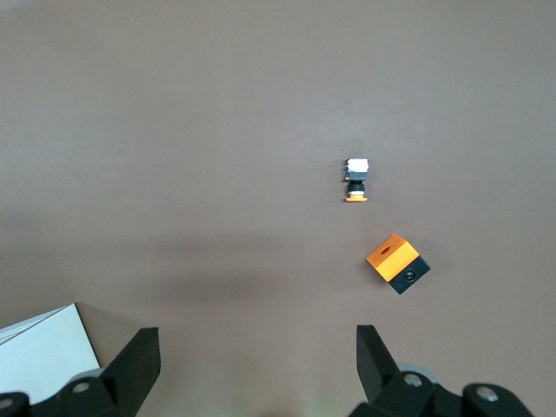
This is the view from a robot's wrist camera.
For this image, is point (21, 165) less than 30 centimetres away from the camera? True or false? False
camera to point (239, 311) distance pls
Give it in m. Approx. 0.667 metres
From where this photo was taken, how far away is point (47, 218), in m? Approx. 0.659 metres
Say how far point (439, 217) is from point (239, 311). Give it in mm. Approx. 428 millimetres
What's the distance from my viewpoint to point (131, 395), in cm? Approx. 12.4 centimetres
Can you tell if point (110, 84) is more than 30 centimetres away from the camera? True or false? True
